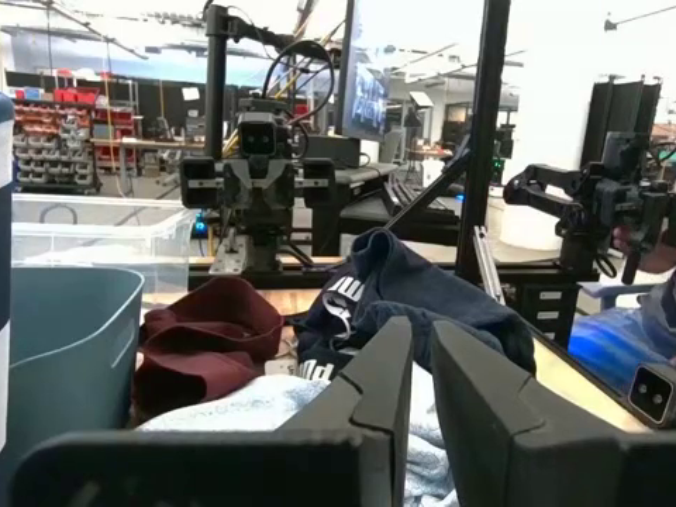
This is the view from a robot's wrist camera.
Left/right offset of the pale blue-grey cloth at (x=258, y=407) with respect to the end effector (centimetres)? Answer: For the pale blue-grey cloth at (x=258, y=407): 10.2 centimeters left.
Tool tip moves 30 centimeters along its heading. Still short of the pale blue-grey cloth at (x=258, y=407) afterwards? Yes or no? Answer: no
